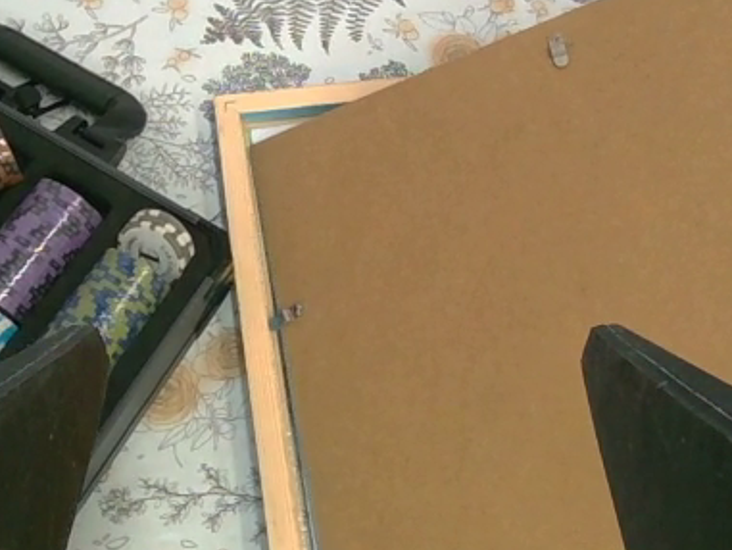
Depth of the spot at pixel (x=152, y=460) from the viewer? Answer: 44.3 cm
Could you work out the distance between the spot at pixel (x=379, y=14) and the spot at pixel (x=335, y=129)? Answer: 12.8 cm
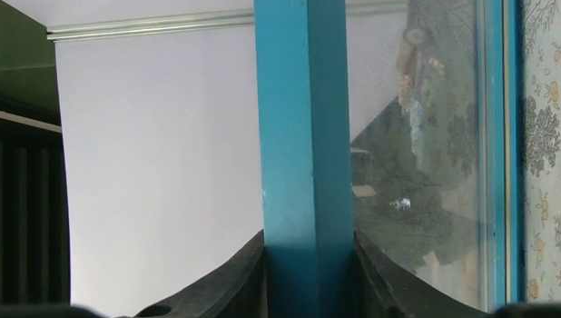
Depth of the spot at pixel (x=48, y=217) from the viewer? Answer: 233.1 cm
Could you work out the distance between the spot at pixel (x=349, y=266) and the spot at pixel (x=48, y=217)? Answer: 260.8 cm
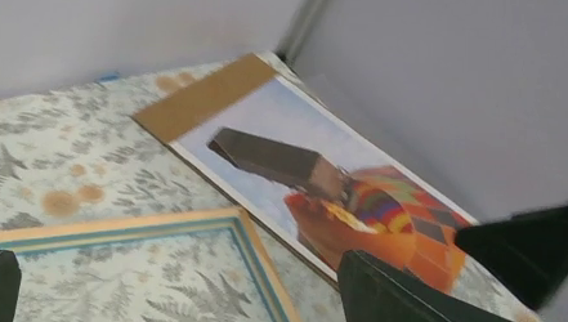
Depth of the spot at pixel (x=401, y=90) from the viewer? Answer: 93.8 cm
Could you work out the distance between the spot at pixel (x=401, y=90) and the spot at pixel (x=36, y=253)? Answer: 62.9 cm
